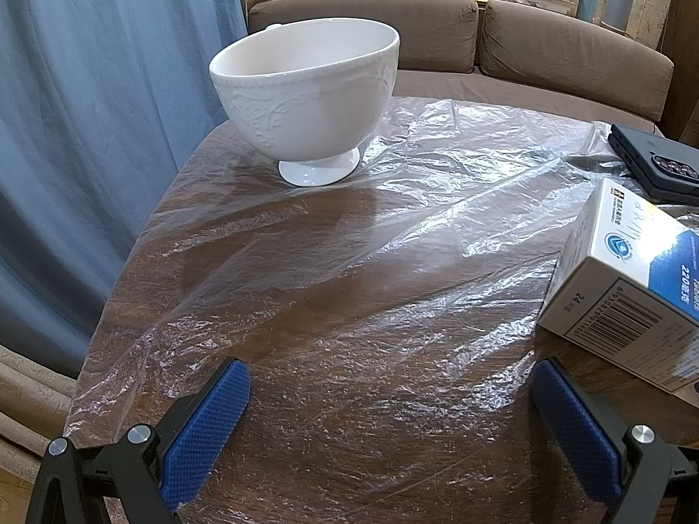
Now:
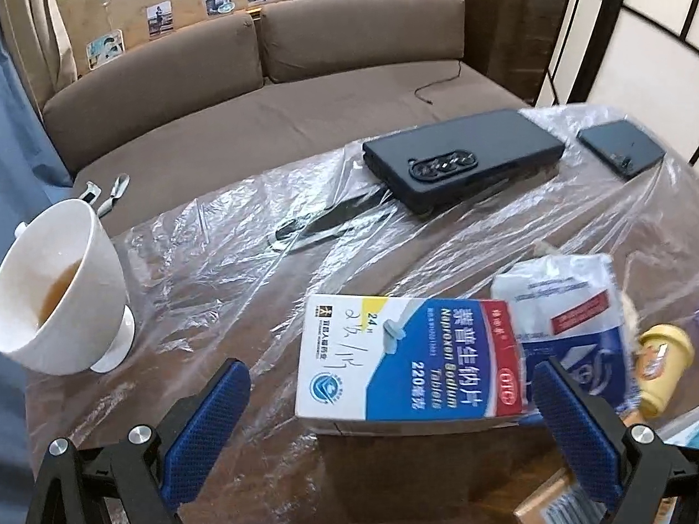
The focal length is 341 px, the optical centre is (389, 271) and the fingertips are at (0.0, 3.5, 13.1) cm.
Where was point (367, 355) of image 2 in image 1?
[650, 240]
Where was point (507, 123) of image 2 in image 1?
out of view
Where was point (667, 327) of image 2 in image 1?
out of view
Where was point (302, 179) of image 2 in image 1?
[556, 127]
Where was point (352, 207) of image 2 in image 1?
[599, 165]
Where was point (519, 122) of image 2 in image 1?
out of view
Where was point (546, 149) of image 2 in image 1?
out of view
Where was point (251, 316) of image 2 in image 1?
[498, 199]
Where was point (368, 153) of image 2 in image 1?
[615, 134]
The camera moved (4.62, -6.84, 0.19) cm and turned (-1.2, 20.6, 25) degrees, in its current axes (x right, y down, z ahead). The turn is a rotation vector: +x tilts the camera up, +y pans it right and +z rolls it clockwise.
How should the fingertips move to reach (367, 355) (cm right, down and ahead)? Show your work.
In image 1: (650, 240)
Lens distortion: too large to triangulate
Depth by eye ≈ 11.0 cm
Right of the camera = (x - centre x) · depth / focal length = (367 - 389) · 11.0 / 341 = -0.7 cm
Down from the camera = (y - centre y) · depth / focal length = (355 - 271) · 11.0 / 341 = 2.7 cm
From the fingertips = (right, down, depth) - fingertips = (-0.7, 2.7, 11.0) - (0.0, 3.5, 13.1) = (-0.7, -0.8, -2.1) cm
Between the fingers? maybe
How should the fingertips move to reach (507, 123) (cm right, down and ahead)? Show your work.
In image 1: out of view, so can't triangulate
Depth by eye ≈ 25.5 cm
Right of the camera ≈ 9.9 cm
Down from the camera ≈ -12.4 cm
From the fingertips = (right, down, depth) - fingertips = (9.9, -12.4, 25.5) - (0.0, 3.5, 13.1) = (9.9, -15.9, 12.4) cm
Between the fingers? no
